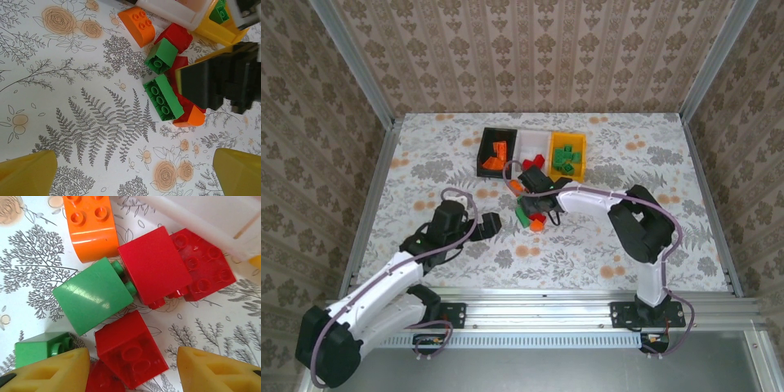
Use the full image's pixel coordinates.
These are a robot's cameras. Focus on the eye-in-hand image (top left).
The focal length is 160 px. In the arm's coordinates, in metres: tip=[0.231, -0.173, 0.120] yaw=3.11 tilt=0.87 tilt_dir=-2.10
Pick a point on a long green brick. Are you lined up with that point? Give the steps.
Long green brick: at (163, 98)
Where the gripper would land, going straight down: (89, 151)
Gap right in the picture ≈ 0.092 m
Gap up in the picture ≈ 0.068 m
Picture right, in the arm's axes = (cos(yaw), sin(yaw)) = (cos(3.11), sin(3.11)) = (-1.000, 0.032)
Picture up, in the arm's axes = (-sin(yaw), cos(yaw)) = (-0.032, -1.000)
Move = gap right × picture right + gap up × picture up = 0.092 × (-1.000, 0.032) + 0.068 × (-0.032, -1.000) = (-0.094, -0.065) m
New position = tip + move = (0.231, -0.173) + (-0.094, -0.065) = (0.137, -0.238) m
Distance to move = √((-0.094)² + (-0.065)²) = 0.114 m
Lined up (within 0.02 m)? 0.114 ≥ 0.02, so no
